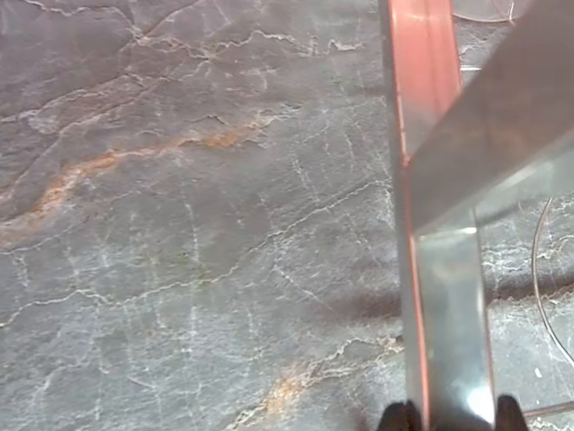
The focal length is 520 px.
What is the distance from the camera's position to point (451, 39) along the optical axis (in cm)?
9.3

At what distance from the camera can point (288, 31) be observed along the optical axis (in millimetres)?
250

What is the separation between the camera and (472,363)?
0.282 ft

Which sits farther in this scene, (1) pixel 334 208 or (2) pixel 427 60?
(1) pixel 334 208

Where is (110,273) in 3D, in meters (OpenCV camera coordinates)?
(-0.062, 0.018, 0.235)

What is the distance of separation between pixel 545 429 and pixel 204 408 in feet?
0.459

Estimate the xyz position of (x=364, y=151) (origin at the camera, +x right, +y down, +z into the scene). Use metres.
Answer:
(0.036, -0.027, 0.242)

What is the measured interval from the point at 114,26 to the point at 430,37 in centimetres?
18.9

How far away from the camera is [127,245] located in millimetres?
236

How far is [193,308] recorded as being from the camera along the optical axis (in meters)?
0.233

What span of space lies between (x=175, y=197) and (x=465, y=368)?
6.75 inches

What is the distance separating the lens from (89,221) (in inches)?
9.36

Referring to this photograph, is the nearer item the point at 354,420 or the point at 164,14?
the point at 354,420

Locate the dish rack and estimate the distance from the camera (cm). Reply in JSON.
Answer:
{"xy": [415, 4], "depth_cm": 9.6}

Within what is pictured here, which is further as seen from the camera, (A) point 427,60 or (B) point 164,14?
(B) point 164,14

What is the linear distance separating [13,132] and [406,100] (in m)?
0.193

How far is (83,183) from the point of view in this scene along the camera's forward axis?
24.0 centimetres

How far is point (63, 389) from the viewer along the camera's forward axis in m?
0.229
